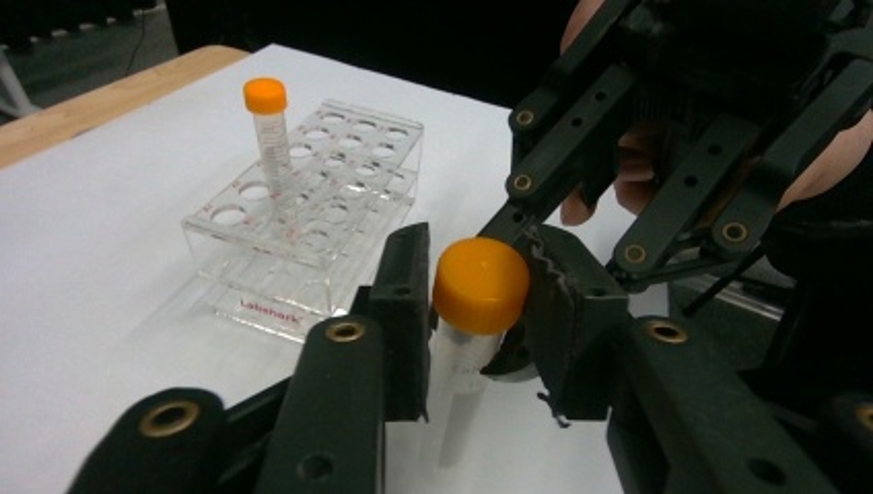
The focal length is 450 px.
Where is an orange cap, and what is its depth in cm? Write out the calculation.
Position in the image: (478, 285)
Edge pixels: (437, 279), (526, 293)
Size in pixels = sqrt((526 - 437)^2 + (293 - 279)^2) = 90 px
Real size ≈ 1.8 cm
Depth = focal length * real size / size in pixels = 450 * 1.8 / 90 = 9.0 cm
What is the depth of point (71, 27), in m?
1.928
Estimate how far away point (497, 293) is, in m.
0.088
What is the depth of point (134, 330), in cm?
25.5
